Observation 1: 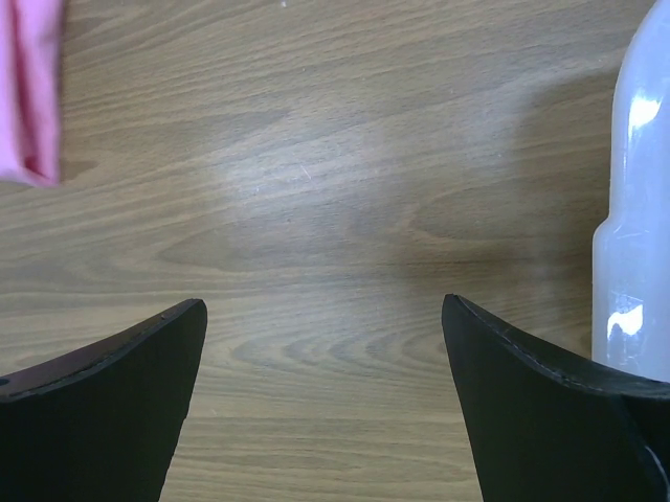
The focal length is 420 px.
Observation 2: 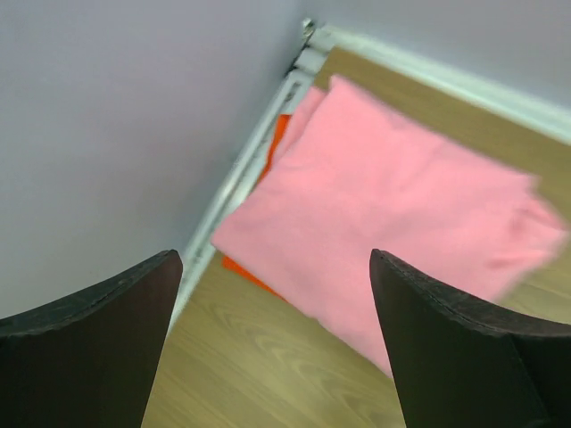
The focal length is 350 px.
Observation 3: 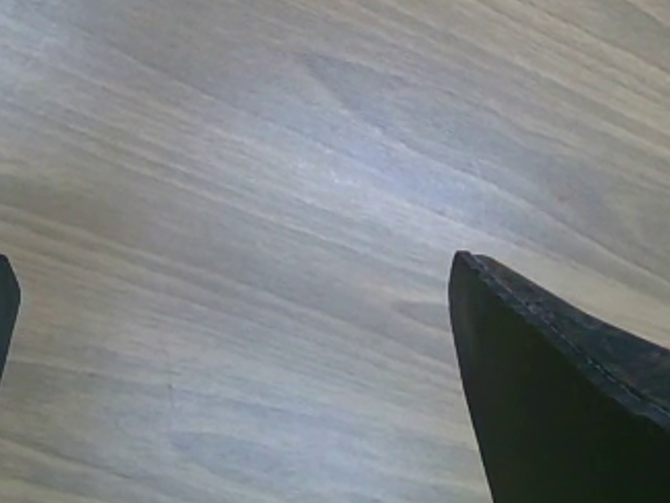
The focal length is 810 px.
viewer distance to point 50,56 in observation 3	23.7cm
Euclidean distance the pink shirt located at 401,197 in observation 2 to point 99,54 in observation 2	28.4cm
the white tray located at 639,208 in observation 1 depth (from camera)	9.8cm
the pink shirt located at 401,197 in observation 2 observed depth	35.0cm
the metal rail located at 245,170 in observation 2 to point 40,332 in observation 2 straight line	36.0cm
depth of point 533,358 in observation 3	11.4cm
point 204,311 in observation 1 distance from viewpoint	14.9cm
